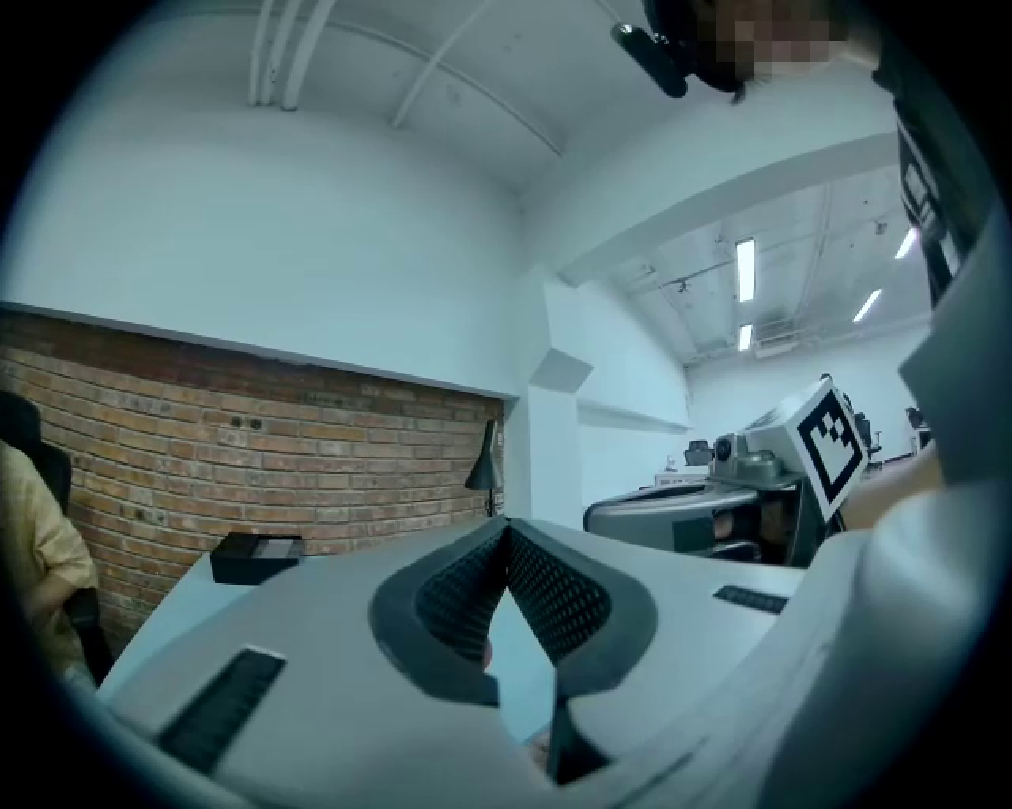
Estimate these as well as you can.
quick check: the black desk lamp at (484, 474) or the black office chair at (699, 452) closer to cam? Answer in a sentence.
That's the black desk lamp.
